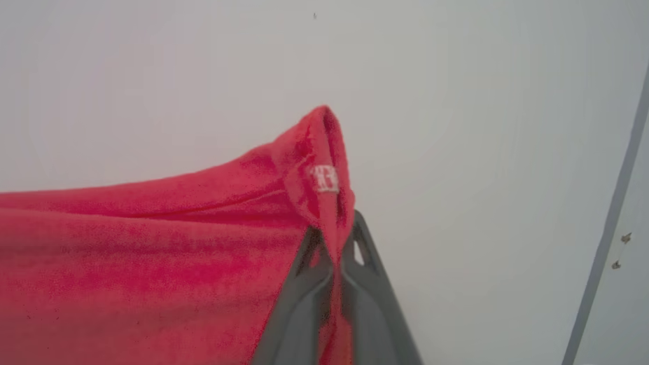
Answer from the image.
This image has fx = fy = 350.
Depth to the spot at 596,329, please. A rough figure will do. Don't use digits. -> forty centimetres
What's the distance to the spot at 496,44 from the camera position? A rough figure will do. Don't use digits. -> thirty-two centimetres
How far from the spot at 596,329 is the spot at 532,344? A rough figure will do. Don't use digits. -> twelve centimetres
